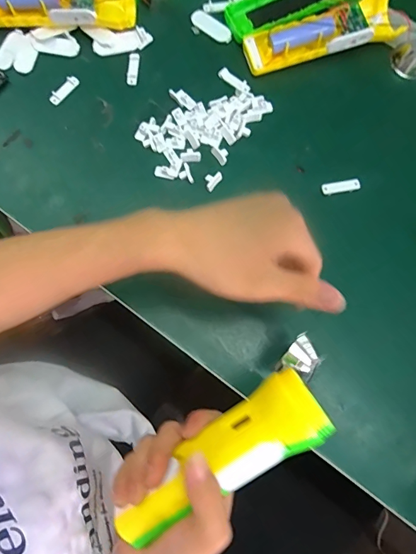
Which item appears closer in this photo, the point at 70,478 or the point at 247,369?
the point at 70,478

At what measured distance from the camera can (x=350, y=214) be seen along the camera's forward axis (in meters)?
0.417

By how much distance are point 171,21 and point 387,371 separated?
1.418ft

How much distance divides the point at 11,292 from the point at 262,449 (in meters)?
0.202

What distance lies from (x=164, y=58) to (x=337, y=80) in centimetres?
19.0

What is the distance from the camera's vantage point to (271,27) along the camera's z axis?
0.429 meters

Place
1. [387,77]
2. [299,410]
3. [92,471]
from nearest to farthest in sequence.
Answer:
[299,410]
[92,471]
[387,77]

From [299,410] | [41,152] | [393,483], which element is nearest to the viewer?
[299,410]

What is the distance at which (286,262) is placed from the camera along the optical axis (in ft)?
0.934

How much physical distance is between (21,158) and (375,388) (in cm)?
41.0

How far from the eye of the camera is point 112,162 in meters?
0.406

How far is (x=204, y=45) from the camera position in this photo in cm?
44.2

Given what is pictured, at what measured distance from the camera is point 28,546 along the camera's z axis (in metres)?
0.226

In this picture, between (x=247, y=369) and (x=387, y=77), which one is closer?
(x=247, y=369)

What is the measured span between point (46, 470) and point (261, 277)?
192 mm

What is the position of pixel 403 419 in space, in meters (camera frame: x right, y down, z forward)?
(0.173, 0.127, 0.378)

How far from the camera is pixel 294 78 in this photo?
1.436ft

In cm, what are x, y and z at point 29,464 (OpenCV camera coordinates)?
(-11.6, 12.1, 25.7)

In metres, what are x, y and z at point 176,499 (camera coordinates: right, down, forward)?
(-0.022, 0.150, 0.276)

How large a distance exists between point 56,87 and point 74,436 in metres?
0.346

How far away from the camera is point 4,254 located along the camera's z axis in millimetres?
285

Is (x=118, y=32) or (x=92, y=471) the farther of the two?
(x=118, y=32)

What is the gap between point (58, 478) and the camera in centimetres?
26.9
